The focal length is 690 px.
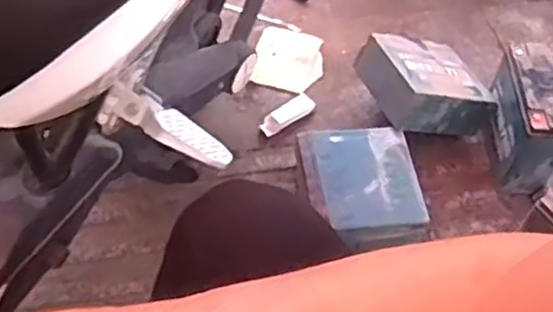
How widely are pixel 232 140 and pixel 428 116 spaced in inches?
12.68

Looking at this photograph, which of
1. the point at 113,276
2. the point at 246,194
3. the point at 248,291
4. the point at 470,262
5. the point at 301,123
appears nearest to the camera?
the point at 248,291

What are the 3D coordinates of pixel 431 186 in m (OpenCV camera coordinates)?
(0.258, 0.050, 1.138)

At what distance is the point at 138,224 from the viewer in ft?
3.475

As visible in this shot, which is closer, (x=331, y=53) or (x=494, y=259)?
(x=494, y=259)

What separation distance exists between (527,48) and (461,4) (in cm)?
39.7

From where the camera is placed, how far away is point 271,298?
33.2 cm

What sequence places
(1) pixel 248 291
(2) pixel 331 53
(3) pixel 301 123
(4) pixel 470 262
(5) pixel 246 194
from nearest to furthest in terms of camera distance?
1. (1) pixel 248 291
2. (4) pixel 470 262
3. (5) pixel 246 194
4. (3) pixel 301 123
5. (2) pixel 331 53

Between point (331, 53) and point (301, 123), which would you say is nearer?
point (301, 123)

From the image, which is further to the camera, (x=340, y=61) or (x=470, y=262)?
(x=340, y=61)

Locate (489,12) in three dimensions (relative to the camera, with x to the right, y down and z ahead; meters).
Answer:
(0.450, -0.303, 1.439)

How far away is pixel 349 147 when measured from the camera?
106.2 cm

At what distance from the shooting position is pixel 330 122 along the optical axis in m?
1.201

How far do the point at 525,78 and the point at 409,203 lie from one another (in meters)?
0.272

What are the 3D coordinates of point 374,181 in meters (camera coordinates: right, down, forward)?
(0.146, 0.038, 1.022)

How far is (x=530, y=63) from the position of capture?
42.77 inches

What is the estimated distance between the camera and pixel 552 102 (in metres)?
1.028

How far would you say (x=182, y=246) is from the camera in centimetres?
51.5

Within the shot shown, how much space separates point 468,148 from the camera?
3.950 feet

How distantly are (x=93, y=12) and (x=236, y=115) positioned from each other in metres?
0.672

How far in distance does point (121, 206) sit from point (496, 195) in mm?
600

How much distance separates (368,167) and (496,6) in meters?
0.628

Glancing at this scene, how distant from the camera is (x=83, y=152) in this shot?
0.691 meters
